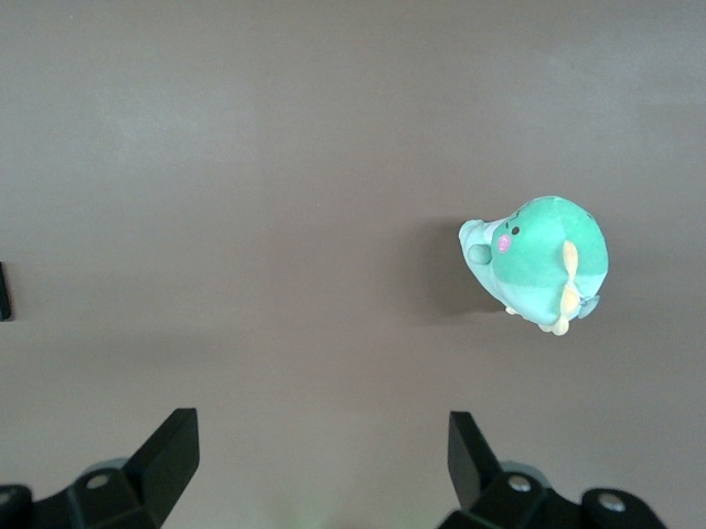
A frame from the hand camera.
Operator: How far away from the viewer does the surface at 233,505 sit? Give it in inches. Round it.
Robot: about 26 inches
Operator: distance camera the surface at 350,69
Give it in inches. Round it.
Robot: about 20 inches
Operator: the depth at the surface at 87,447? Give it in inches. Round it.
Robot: about 25 inches
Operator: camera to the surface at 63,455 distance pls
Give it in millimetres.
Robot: about 639 millimetres
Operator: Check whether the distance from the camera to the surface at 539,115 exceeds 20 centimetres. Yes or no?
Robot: yes
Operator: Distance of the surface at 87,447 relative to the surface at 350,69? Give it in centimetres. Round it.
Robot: about 66 centimetres
